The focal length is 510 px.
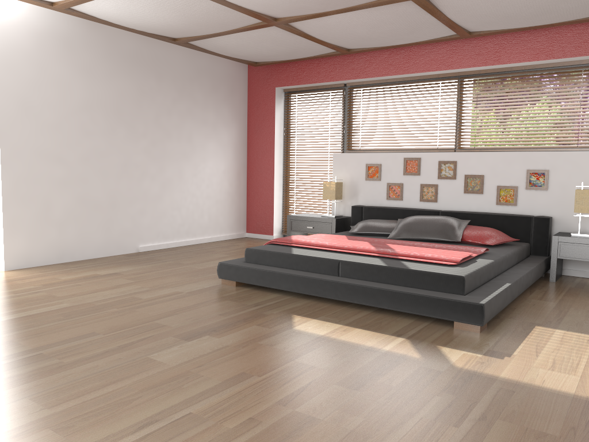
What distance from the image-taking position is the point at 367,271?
12.0ft

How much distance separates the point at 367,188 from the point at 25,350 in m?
4.31

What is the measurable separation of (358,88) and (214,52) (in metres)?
1.83

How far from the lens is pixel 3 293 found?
385cm

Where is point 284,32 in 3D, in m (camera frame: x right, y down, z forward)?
(-0.10, -1.93, 5.21)

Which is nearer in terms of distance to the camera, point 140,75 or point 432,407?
point 432,407

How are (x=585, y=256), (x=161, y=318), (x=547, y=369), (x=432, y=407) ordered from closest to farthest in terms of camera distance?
1. (x=432, y=407)
2. (x=547, y=369)
3. (x=161, y=318)
4. (x=585, y=256)

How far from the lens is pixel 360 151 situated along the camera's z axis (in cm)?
647

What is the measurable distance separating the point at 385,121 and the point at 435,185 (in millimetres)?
1148

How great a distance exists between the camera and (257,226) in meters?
7.32

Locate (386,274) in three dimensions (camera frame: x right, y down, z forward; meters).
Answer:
(0.64, 0.38, 3.57)

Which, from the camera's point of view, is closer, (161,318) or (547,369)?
(547,369)

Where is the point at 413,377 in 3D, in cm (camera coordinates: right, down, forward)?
(56, 74, 240)

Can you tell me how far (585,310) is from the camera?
12.0 ft

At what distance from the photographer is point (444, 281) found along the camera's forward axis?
3328 mm

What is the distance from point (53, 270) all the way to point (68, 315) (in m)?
1.64

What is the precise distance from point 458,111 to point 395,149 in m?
0.86

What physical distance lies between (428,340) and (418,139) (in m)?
3.59

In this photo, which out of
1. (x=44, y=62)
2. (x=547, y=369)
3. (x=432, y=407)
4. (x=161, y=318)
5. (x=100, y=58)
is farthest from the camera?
(x=100, y=58)

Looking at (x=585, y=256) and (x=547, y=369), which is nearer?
(x=547, y=369)

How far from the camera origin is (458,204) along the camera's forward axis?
218 inches

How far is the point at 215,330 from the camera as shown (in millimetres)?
3053

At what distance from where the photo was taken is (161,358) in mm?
2580
